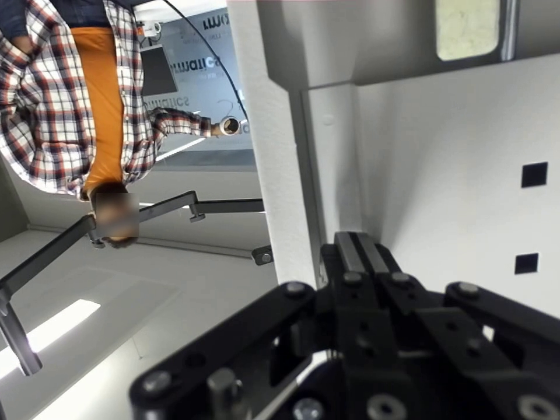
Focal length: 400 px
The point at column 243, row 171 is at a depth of 3.735 m.
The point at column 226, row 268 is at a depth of 3.698 m.
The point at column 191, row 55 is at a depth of 3.453 m.
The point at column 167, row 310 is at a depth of 2.854 m.
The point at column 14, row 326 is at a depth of 0.613 m.
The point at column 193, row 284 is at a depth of 3.354 m.
